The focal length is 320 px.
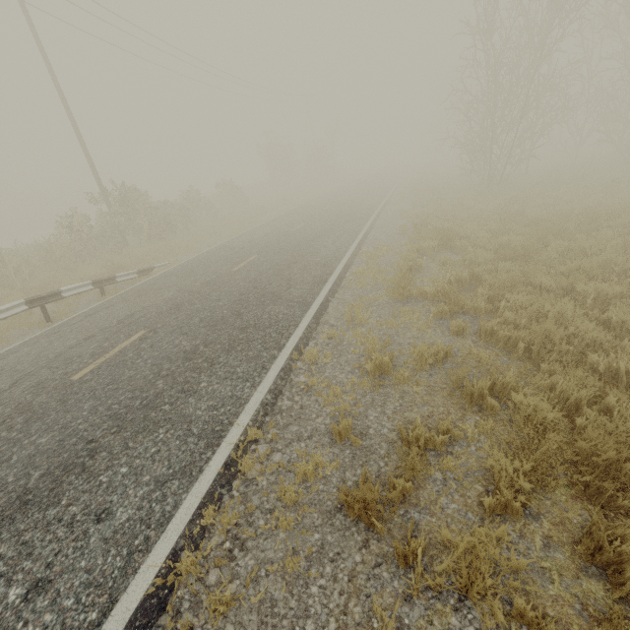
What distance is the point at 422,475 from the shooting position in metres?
3.39

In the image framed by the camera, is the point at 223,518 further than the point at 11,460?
No

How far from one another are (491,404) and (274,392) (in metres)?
2.99

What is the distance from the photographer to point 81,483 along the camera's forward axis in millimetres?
3639

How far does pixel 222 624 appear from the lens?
98.6 inches

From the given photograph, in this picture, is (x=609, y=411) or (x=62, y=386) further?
(x=62, y=386)

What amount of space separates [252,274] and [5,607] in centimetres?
827

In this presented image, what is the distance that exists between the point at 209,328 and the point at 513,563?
20.1ft

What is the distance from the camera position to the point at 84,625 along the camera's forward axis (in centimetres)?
248

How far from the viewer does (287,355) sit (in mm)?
5641

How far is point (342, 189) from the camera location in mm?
32188

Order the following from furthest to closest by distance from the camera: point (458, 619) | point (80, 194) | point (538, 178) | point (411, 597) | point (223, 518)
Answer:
point (80, 194) → point (538, 178) → point (223, 518) → point (411, 597) → point (458, 619)

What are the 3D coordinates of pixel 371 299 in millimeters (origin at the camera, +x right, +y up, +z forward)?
(1367, 369, 7609)

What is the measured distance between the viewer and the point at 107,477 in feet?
12.1

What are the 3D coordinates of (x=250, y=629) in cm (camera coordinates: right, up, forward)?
(-50, -245, 245)

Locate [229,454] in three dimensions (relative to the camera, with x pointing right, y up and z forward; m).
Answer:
(-1.04, -1.70, 3.85)

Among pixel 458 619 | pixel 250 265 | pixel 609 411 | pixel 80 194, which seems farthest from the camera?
pixel 80 194

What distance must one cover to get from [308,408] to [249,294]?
456 centimetres

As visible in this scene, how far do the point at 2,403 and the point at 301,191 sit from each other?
34.7 meters

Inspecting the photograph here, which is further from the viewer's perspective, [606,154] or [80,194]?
[80,194]

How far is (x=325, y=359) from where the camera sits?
5453 mm

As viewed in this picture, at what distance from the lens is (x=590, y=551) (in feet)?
8.39
